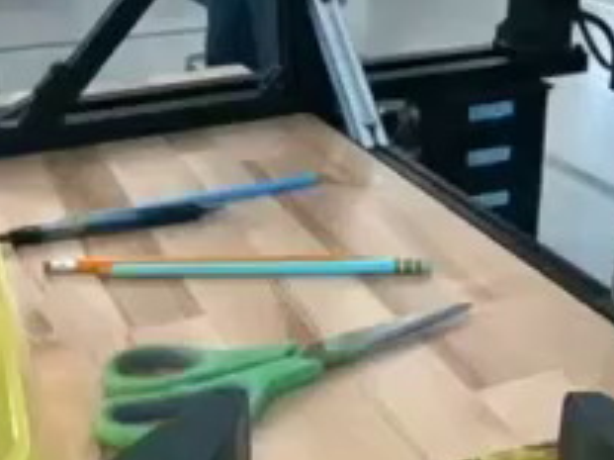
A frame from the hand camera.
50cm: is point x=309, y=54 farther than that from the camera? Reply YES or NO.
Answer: YES
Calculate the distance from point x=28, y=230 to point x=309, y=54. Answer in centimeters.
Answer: 30.3
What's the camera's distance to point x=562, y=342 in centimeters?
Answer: 45.9
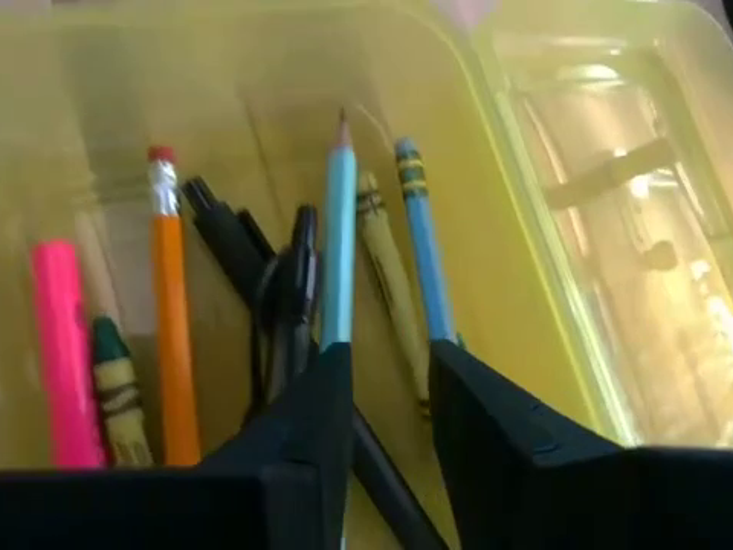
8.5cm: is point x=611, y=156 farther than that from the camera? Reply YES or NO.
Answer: YES
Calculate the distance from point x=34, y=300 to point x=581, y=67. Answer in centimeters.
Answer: 20.2
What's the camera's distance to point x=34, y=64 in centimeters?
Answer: 12.5
